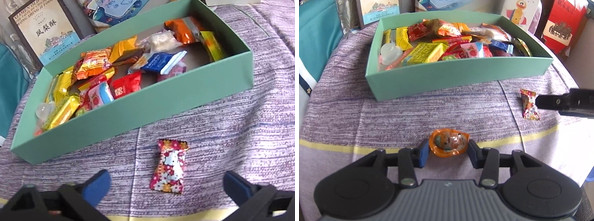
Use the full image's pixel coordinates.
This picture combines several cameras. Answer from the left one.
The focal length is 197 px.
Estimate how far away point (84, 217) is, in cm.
6.0
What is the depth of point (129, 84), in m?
0.276
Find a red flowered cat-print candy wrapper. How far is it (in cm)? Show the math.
Position in the image: (170, 166)
Edges: (165, 192), (172, 139)
Apparent size = √((172 - 165)² + (192 - 139)²) = 53 px
Real size ≈ 5.8 cm
Distance from the camera = focal length · real size / apparent size = 197 · 5.8 / 53 = 21.6 cm
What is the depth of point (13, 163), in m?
0.317
